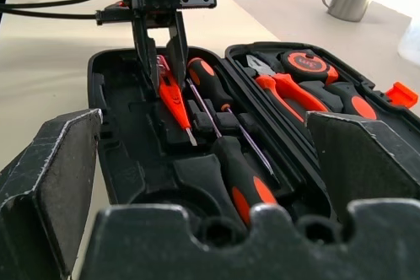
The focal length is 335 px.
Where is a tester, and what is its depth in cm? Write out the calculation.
Pixel: (173, 99)
Edges: (162, 100), (182, 93)
Size in the image = sqrt((182 - 162)^2 + (100 - 93)^2) = 21 px
Real size: about 2.0 cm
Distance from the camera = focal length * real size / size in the image = 335 * 2.0 / 21 = 31.9 cm
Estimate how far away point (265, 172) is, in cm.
24.8
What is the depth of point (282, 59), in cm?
38.9
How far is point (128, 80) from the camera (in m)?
0.333
